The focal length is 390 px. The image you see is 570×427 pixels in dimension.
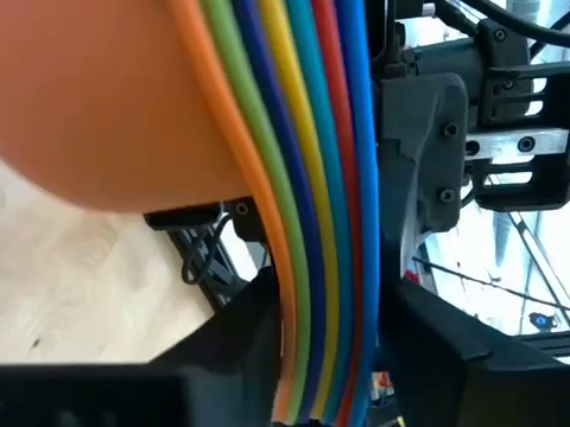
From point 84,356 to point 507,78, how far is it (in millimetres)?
334

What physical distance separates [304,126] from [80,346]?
30.9cm

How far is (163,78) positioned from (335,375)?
7.2cm

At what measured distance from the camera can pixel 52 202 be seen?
0.981 ft

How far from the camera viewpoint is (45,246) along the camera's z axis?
0.287 meters

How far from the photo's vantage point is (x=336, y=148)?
0.069 metres

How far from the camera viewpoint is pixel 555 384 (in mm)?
41

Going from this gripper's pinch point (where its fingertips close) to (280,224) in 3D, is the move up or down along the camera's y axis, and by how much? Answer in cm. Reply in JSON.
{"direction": "up", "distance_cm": 1.8}

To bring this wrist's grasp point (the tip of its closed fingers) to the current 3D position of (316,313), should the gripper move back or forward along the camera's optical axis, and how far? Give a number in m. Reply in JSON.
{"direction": "back", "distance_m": 0.028}

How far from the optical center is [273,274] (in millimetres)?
96

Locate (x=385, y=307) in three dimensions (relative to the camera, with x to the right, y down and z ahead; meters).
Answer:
(0.024, 0.023, 0.092)

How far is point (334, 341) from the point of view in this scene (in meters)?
0.084

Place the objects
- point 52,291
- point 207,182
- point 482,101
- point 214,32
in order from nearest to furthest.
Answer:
1. point 214,32
2. point 207,182
3. point 482,101
4. point 52,291

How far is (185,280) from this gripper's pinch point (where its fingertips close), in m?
0.340

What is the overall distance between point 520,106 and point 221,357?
0.511ft

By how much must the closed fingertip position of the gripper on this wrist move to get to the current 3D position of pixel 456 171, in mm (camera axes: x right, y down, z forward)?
(50, -36, 29)

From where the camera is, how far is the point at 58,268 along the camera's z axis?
0.967 feet

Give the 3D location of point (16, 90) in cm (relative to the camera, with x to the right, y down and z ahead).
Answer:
(-5.0, -2.3, 7.2)

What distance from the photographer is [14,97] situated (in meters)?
0.072

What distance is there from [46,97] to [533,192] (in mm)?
171

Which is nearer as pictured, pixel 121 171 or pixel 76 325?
pixel 121 171

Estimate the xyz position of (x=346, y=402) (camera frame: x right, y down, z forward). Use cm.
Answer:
(1.5, 4.5, 9.0)

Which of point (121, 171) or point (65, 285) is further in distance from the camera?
point (65, 285)

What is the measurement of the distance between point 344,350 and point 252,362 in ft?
0.099

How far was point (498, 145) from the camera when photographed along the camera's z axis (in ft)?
0.506

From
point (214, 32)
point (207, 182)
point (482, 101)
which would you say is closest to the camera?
point (214, 32)

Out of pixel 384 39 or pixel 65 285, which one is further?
pixel 65 285
